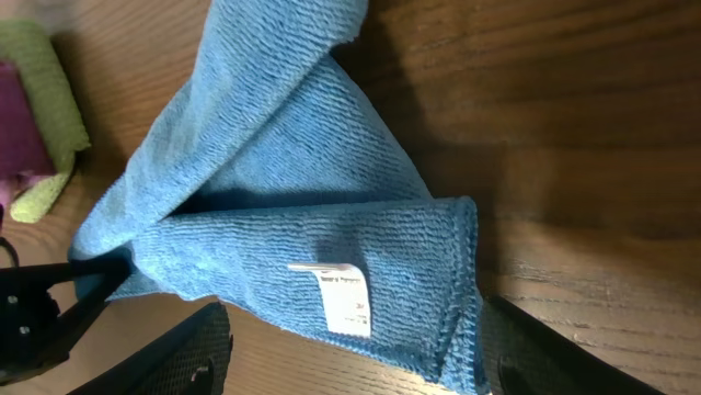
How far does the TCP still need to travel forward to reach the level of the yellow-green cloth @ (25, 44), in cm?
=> roughly 24.5cm
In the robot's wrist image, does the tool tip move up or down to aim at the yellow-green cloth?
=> up
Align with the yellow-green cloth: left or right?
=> left
